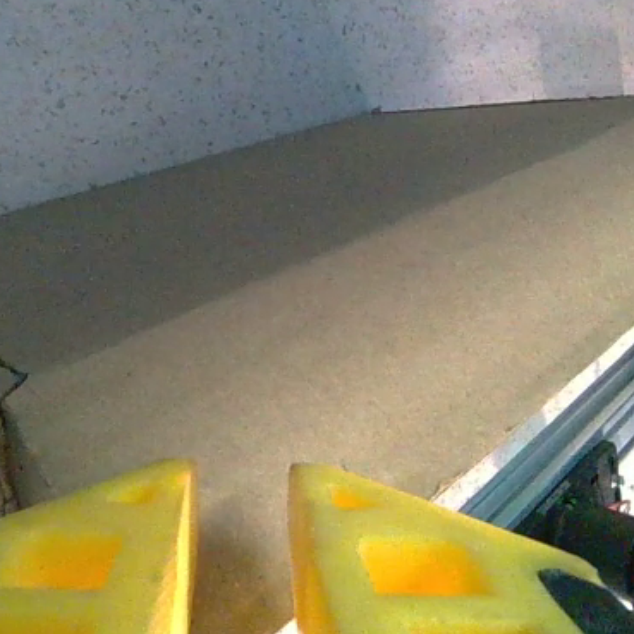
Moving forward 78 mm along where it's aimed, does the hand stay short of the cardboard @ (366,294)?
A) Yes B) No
B
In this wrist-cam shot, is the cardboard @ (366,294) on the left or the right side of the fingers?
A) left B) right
B
